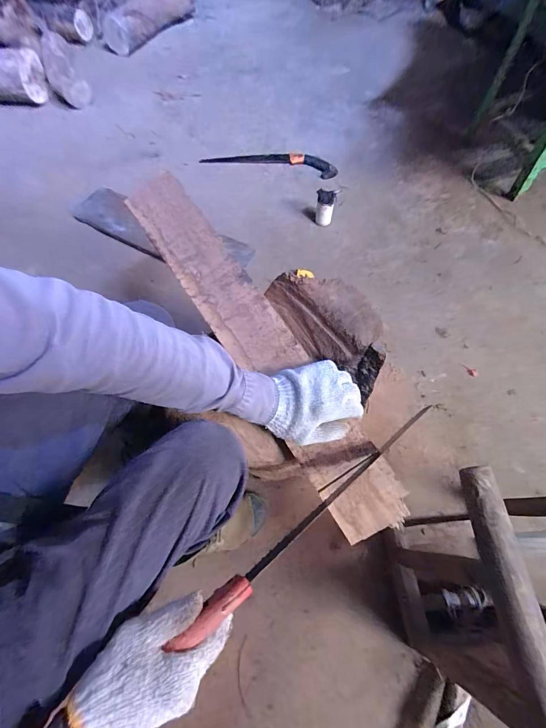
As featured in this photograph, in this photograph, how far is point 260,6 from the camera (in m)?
1.592

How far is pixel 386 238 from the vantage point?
1.093 m

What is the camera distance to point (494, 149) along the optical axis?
113.0 cm

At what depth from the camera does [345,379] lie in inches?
19.17

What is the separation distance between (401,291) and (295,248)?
379mm

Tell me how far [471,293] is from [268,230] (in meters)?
0.689

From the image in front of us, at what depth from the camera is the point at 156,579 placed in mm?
336

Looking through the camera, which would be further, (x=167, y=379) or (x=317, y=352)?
(x=317, y=352)

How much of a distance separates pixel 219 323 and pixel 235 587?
383 millimetres

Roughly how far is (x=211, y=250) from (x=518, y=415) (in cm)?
85.5

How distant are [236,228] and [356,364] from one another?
32.54 inches

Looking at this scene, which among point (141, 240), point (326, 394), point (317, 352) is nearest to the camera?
point (326, 394)

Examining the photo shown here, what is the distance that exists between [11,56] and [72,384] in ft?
6.561

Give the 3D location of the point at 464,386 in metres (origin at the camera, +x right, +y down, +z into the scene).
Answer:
(0.513, 0.061, 0.869)

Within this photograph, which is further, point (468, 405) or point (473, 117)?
point (473, 117)

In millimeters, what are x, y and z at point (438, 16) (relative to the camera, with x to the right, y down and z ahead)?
(816, -1713, 1598)

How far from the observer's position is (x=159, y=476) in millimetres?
333

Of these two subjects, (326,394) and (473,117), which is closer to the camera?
(326,394)

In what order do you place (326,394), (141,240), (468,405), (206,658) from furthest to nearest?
(141,240)
(468,405)
(326,394)
(206,658)

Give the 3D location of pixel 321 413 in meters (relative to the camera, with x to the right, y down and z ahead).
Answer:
(0.068, 0.069, 0.455)

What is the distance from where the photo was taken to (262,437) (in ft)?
1.643

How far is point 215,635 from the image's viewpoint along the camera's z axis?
310 millimetres

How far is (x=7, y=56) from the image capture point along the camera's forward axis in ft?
4.637
